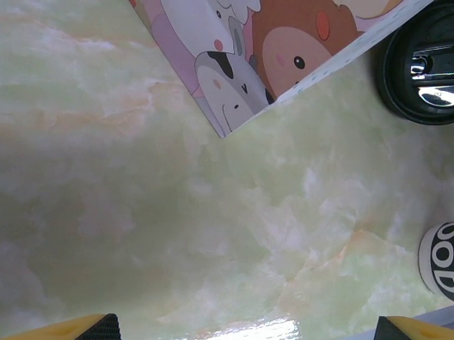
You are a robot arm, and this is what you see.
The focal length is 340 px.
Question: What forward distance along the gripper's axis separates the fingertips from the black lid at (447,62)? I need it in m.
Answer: 0.185 m.

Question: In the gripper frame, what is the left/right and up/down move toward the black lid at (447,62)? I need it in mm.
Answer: Right 138 mm, up 46 mm.

